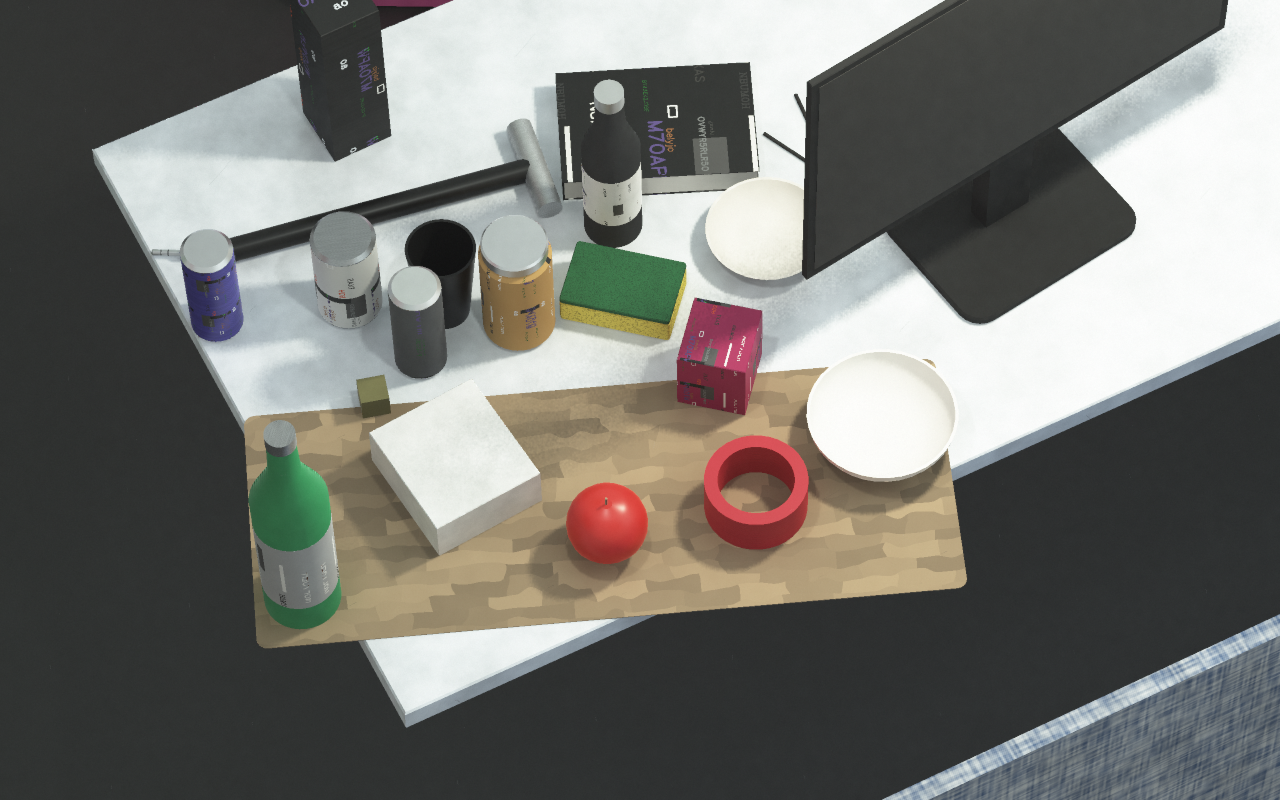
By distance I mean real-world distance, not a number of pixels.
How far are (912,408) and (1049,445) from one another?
773mm

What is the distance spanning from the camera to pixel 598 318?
5011 mm

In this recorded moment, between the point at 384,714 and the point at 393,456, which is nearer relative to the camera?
the point at 393,456

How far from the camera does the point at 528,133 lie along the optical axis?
512.2cm

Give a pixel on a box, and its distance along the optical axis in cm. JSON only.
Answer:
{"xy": [719, 356], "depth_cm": 490.7}

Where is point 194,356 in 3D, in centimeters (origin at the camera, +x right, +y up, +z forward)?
(-51.9, 5.1, 578.8)

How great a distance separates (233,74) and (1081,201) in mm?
1329

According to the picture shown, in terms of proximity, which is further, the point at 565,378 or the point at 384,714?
the point at 384,714

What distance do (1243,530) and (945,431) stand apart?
820 mm

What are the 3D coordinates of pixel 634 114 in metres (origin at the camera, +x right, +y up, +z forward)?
(-0.006, 0.295, 5.124)

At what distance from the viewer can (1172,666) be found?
4.687 m

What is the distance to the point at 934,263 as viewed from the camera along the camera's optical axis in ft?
16.561

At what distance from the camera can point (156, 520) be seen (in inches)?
223.24

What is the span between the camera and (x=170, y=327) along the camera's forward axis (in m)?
5.810

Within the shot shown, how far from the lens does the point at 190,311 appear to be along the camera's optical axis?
16.382 ft

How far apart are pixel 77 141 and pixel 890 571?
150.2cm

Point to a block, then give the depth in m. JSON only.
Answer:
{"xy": [373, 396], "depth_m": 4.949}

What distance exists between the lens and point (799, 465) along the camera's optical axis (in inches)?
191.99
